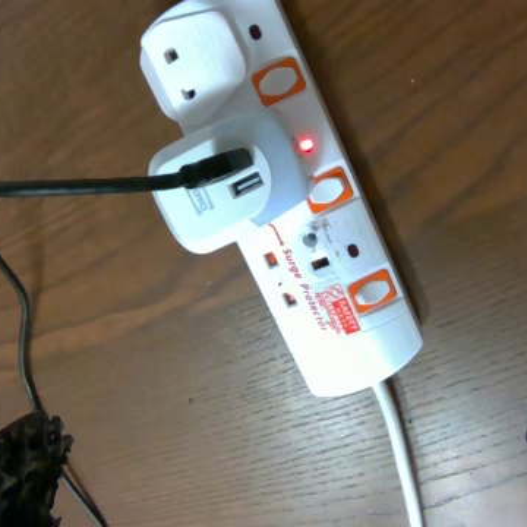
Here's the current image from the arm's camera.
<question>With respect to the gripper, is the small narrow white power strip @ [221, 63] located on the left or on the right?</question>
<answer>Left</answer>
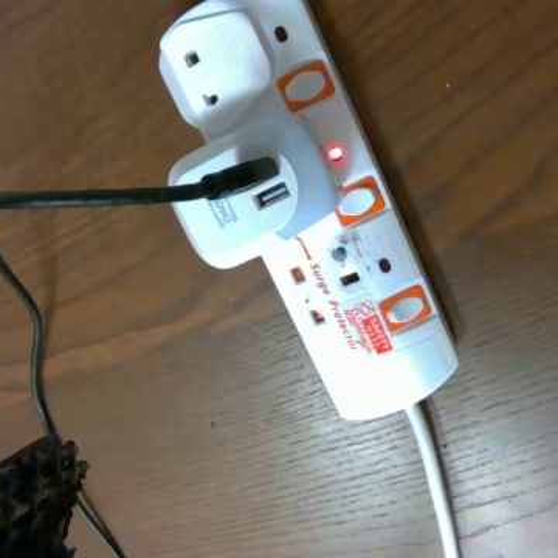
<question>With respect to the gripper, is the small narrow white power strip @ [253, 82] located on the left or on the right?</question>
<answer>Left</answer>
